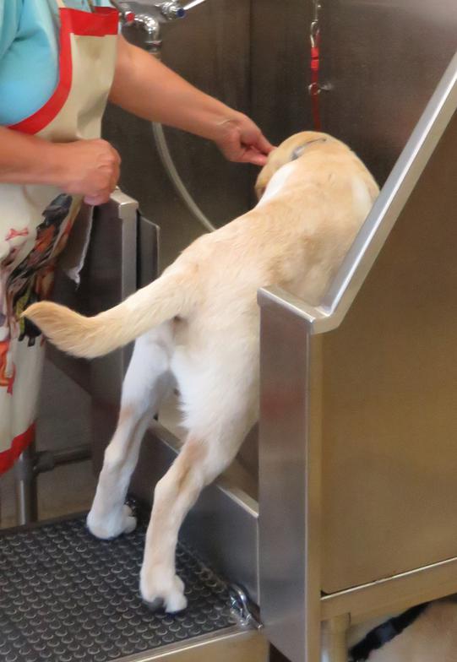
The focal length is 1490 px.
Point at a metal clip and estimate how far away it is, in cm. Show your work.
Position in the image: (243, 609)
Edges: (231, 584), (255, 629)
Span in pixels = √((255 − 231)² + (629 − 584)²) = 51 px
Physical span ≈ 8.0 cm
Depth = focal length × physical span ÷ span in pixels = 1490 × 8.0 ÷ 51 = 233.7 cm
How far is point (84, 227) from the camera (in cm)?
274.6
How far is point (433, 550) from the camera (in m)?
2.291
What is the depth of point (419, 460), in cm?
223.0
